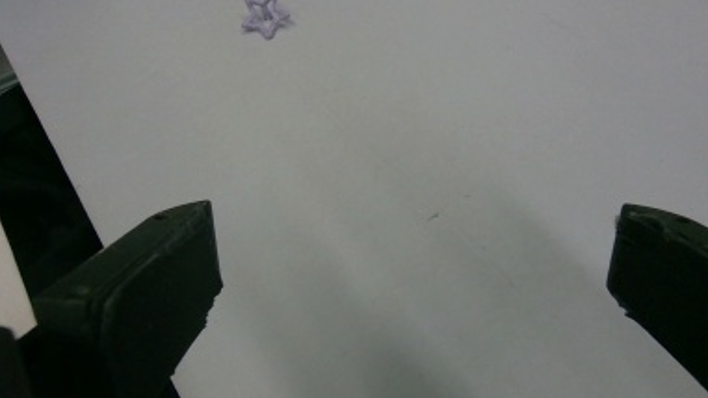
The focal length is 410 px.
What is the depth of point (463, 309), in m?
0.161
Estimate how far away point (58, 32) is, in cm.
24.7
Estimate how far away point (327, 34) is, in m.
0.240
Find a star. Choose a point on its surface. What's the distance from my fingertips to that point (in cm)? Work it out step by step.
Where the fingertips would meet: pixel (410, 214), depth ≈ 11.2 cm
Star: pixel (266, 13), depth ≈ 25.1 cm
Forward = object depth - fingertip depth = 25.1 - 11.2 = 13.9 cm
Right of the fingertips ≈ -7.8 cm
Down from the fingertips ≈ -11.7 cm
Distance = √(forward² + right² + down²) = √(13.9² + (-7.8)² + (-11.7)²) = 19.8 cm
